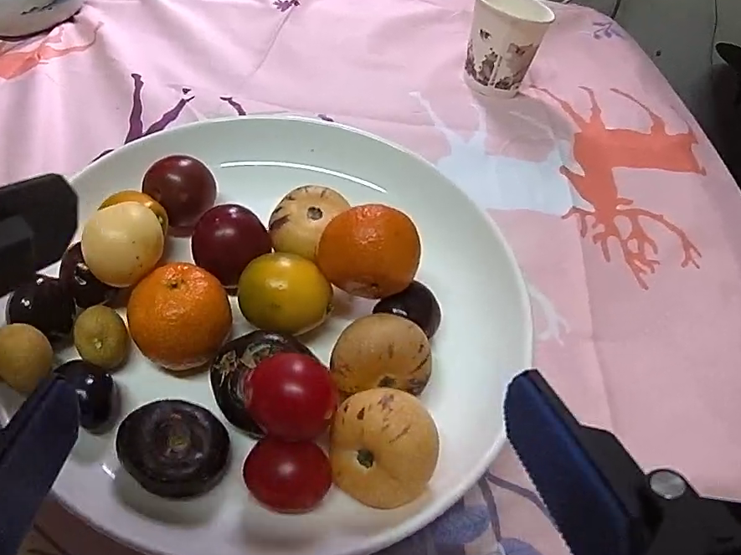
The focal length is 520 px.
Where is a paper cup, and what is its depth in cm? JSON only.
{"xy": [508, 26], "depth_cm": 35.8}
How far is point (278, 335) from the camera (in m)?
0.209
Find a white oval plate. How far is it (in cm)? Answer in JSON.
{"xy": [257, 158], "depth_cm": 31.1}
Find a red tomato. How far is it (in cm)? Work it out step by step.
Location: (290, 388)
Opposite edges: (246, 397), (337, 397)
Apparent size = 337 - 246 = 91 px
Actual size ≈ 3.2 cm
Depth = focal length · actual size / apparent size = 520 · 3.2 / 91 = 18.3 cm
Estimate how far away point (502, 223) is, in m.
0.296
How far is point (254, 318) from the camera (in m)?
0.220
